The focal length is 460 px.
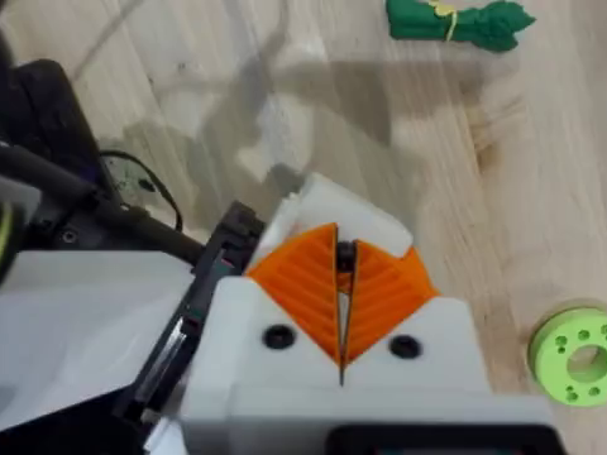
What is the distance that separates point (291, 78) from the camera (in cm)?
35.6

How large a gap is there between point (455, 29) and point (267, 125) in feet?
0.513

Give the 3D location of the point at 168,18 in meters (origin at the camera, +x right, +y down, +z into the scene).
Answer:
(-0.101, -0.158, 0.351)

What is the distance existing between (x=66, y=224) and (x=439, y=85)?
276 mm

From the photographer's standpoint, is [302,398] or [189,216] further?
[189,216]

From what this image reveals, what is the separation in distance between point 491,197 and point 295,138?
0.167 metres

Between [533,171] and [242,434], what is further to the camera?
[533,171]

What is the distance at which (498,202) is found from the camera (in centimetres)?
37.2

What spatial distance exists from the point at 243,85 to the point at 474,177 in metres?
0.198

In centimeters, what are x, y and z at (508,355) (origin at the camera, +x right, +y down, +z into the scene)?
(18.5, 11.6, 41.0)

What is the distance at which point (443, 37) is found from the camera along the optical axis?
33.1 cm

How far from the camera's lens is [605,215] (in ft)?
1.212

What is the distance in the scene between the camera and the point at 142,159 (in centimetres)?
38.3

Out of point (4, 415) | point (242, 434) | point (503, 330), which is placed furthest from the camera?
point (503, 330)

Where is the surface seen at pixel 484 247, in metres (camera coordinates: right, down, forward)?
(0.153, 0.017, 0.383)

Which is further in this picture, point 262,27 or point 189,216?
point 189,216

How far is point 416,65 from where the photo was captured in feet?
1.140

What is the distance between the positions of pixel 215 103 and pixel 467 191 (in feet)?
0.701

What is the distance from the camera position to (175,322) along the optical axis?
7.67 inches

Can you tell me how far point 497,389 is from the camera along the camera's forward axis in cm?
41.8

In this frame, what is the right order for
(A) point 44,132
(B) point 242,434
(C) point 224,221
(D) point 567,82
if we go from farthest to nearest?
(A) point 44,132, (D) point 567,82, (C) point 224,221, (B) point 242,434

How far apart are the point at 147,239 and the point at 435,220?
0.817 ft

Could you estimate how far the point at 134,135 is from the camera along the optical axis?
0.377m
